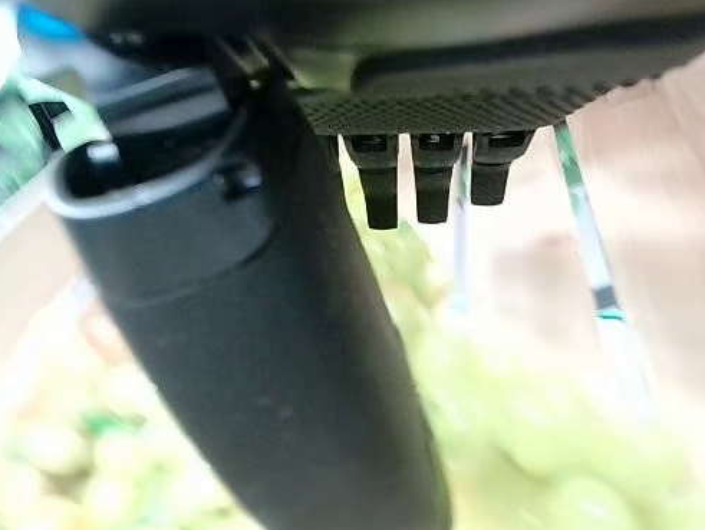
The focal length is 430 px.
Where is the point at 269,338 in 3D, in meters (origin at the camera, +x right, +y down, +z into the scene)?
(-0.011, 0.009, 0.057)

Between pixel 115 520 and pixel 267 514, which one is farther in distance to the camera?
pixel 115 520

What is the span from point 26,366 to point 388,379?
27.8 cm

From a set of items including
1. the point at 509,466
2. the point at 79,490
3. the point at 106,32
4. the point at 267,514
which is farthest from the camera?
the point at 79,490

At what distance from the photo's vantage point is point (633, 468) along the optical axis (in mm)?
126

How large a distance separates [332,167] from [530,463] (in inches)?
4.71

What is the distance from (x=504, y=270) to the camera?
0.233m

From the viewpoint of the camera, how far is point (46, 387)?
239 mm

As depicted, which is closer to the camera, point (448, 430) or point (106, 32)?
point (106, 32)

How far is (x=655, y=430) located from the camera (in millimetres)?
136

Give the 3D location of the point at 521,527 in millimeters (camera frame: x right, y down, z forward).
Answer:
(52, 80, 130)

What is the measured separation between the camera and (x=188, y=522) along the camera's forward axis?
16.7 cm

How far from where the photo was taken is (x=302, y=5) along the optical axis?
44mm

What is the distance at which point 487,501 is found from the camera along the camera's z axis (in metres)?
0.134

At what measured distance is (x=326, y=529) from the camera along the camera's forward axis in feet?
0.262

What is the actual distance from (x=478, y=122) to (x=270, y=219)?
0.148 ft

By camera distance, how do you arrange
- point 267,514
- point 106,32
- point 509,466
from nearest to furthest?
1. point 106,32
2. point 267,514
3. point 509,466

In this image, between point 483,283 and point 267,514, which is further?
point 483,283

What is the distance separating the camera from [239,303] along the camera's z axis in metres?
0.054

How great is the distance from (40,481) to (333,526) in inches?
7.41

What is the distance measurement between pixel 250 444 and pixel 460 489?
0.319 ft

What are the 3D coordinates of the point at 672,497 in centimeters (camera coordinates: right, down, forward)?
(9.3, 6.8, 12.0)
